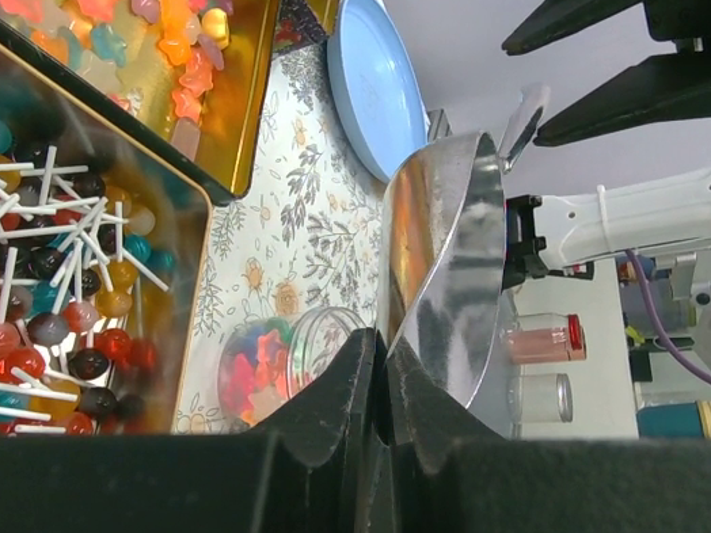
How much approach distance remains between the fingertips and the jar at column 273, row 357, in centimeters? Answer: 8.0 centimeters
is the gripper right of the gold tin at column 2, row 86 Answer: yes
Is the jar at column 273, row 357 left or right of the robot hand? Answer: left
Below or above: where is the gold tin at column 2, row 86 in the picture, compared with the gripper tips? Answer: above
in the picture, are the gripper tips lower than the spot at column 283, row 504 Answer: no
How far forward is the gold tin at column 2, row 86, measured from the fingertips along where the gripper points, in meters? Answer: 0.088 meters
